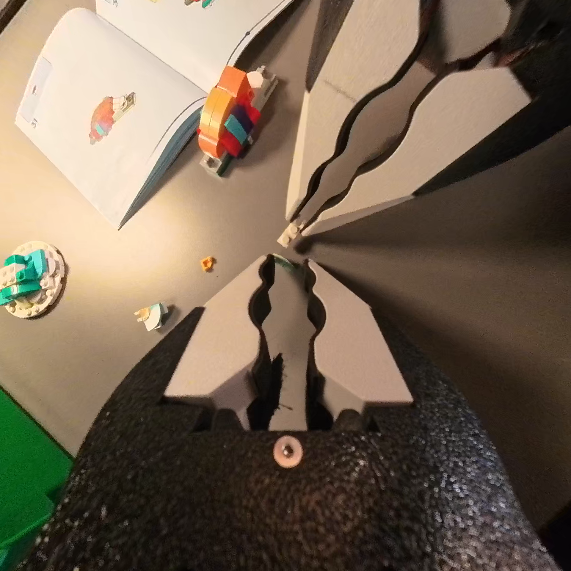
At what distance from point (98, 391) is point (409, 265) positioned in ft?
0.760

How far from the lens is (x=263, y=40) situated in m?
0.181

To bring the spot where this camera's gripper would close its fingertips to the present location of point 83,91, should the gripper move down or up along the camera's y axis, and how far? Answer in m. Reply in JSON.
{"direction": "up", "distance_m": 0.146}

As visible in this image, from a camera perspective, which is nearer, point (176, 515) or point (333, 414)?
point (176, 515)

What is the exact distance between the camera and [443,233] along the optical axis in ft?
0.461

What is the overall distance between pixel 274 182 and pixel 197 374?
0.455 ft

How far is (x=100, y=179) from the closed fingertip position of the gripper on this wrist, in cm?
17.0

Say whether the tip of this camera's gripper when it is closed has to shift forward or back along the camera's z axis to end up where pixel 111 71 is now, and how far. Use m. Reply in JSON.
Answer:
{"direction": "forward", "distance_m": 0.040}

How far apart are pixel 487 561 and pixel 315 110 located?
13.2 cm

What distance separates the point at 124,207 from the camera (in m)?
0.186

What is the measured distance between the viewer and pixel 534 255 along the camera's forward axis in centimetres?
13.0

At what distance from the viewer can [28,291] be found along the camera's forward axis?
0.188 m

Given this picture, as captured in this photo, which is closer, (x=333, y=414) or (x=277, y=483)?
(x=277, y=483)

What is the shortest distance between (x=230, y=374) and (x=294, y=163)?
10.3cm

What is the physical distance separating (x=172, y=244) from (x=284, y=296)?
93 millimetres

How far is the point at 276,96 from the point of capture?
0.570ft

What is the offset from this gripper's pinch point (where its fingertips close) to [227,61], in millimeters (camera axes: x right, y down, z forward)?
(-42, -146, 20)

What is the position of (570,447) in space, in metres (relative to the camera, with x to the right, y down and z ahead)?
(0.140, 0.079, 0.117)

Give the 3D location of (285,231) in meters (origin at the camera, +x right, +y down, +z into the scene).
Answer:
(0.000, -0.034, 0.150)

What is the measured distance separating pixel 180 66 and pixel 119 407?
0.247 meters

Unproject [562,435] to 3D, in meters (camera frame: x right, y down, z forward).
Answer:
(0.137, 0.074, 0.118)

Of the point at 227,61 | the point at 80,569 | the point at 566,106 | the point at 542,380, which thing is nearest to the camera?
the point at 80,569

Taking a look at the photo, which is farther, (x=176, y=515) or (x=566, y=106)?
(x=566, y=106)

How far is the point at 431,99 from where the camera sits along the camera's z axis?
0.083 metres

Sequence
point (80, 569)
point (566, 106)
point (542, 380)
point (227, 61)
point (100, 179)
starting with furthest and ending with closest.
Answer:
1. point (100, 179)
2. point (227, 61)
3. point (542, 380)
4. point (566, 106)
5. point (80, 569)

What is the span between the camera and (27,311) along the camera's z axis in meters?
0.192

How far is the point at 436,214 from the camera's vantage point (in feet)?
0.467
